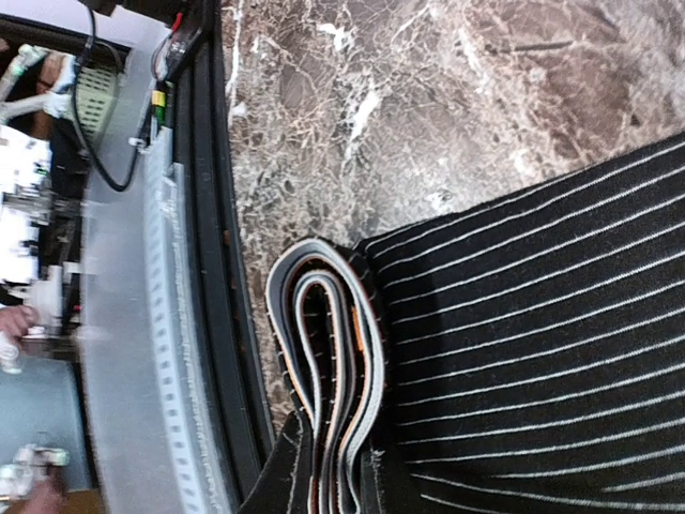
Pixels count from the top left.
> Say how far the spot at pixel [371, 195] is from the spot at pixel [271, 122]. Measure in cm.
The distance is about 7.4 cm.
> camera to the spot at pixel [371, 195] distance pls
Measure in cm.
The camera is 11.7 cm from the spot at pixel [371, 195].
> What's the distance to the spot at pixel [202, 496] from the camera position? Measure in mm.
178 mm.
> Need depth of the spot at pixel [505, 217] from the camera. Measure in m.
0.085 m.
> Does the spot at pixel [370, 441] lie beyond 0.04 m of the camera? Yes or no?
Yes.
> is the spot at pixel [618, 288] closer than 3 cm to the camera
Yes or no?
No.
